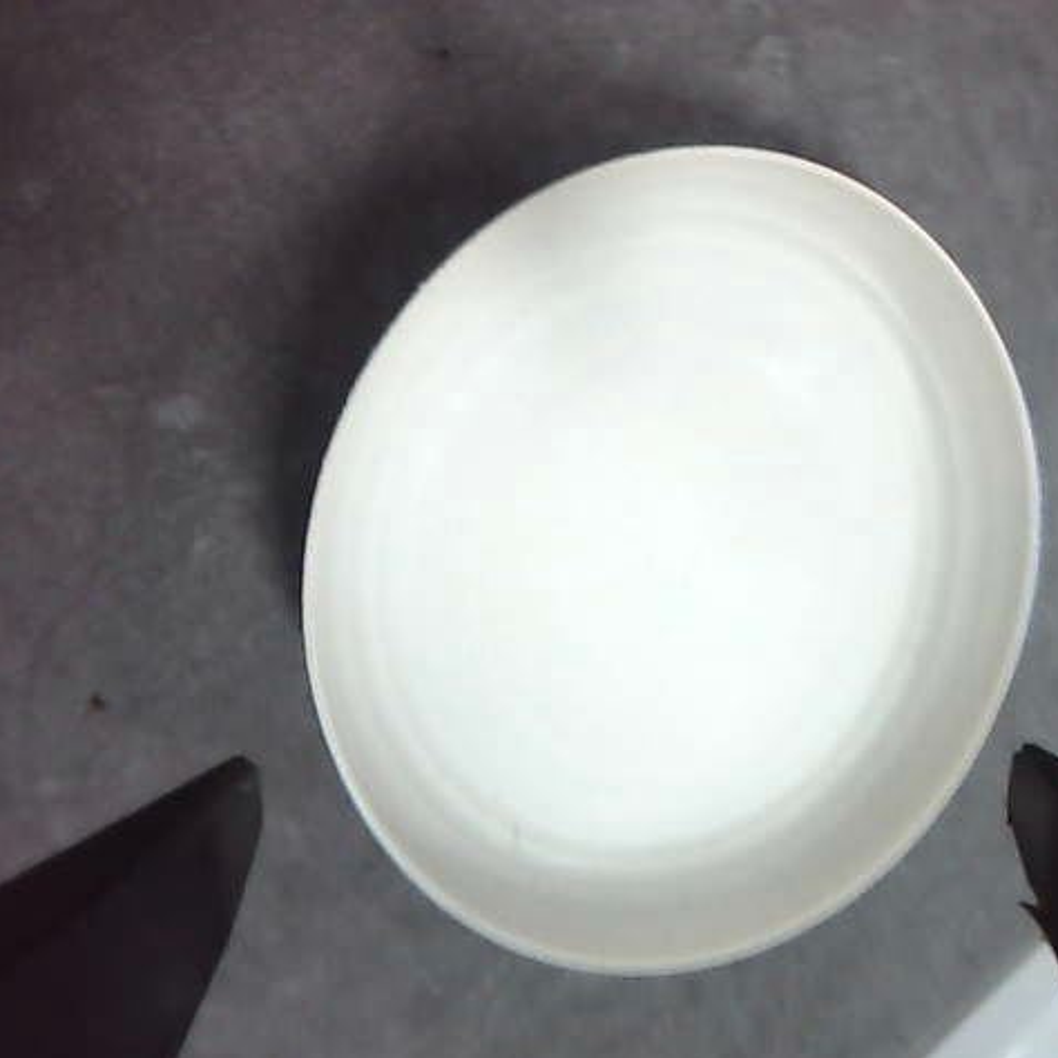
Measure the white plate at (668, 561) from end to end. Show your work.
Actual size ~ 20.5 cm
Opposite edges: (555, 963), (785, 158)
Size in the image = sqrt((785 - 555)**2 + (963 - 158)**2) = 837 px
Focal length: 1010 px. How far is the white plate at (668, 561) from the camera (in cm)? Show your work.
Distance = focal length * actual size / size in the image = 1010 * 20.5 / 837 = 24.7 cm
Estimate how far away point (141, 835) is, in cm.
10.1
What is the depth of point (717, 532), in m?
0.276
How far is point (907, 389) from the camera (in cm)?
28.5
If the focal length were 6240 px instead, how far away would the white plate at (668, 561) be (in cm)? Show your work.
Distance = focal length * actual size / size in the image = 6240 * 20.5 / 837 = 152.8 cm
